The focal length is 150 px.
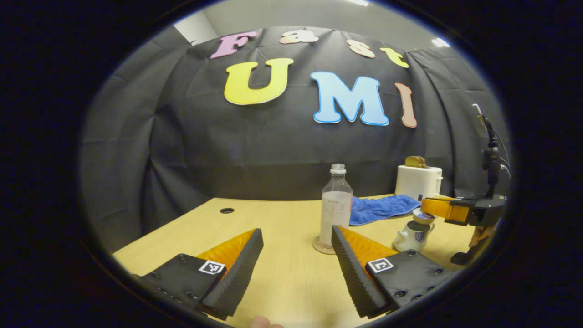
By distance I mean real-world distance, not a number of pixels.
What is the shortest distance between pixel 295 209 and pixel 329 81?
0.718 m

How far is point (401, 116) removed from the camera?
2.063 feet

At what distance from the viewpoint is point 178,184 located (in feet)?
2.091

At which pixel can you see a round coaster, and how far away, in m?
(324, 247), 0.293 m

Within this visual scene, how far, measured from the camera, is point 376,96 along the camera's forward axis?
618 millimetres

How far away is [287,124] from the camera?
629mm

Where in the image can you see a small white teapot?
(412,237)

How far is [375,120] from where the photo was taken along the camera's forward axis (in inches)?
24.76

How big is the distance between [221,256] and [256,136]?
606mm

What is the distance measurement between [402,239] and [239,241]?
1.104 ft

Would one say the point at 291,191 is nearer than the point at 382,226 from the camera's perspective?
No

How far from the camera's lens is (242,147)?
633 mm

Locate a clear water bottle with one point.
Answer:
[335,205]

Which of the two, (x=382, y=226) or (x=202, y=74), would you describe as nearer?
(x=382, y=226)

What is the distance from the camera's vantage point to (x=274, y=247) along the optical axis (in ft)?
1.027

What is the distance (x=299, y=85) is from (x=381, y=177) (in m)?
0.675

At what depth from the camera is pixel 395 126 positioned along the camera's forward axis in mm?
634

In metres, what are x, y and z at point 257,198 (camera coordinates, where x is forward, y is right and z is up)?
(0.671, -0.168, -0.180)

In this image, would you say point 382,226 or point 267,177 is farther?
point 267,177

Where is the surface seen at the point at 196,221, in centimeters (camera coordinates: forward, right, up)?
(42.3, -36.2, -23.6)
